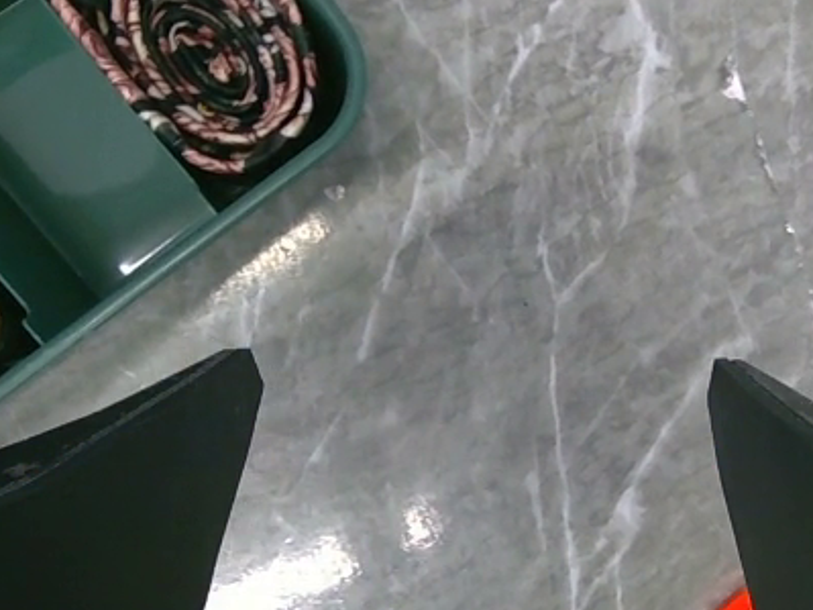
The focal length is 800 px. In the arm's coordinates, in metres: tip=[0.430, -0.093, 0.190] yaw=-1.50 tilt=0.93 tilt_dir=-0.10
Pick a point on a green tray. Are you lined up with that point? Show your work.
Green tray: pixel (64, 192)
Spot straight below the gripper: (407, 333)
Error right in the image ≈ -0.127 m
Error up in the image ≈ 0.051 m
Image right, in the arm's axes = (cos(yaw), sin(yaw)) = (cos(-1.50), sin(-1.50)) = (0.071, -0.997)
Image up, in the arm's axes = (-sin(yaw), cos(yaw)) = (0.997, 0.071)
Move = error right * image right + error up * image up = -0.127 * (0.071, -0.997) + 0.051 * (0.997, 0.071) = (0.042, 0.130) m
Target = tip + move = (0.430, -0.093) + (0.042, 0.130) = (0.472, 0.037) m
Length of the move = sqrt(0.042^2 + 0.130^2) = 0.137 m
Lined up (within 0.02 m)? 0.137 >= 0.02, so no
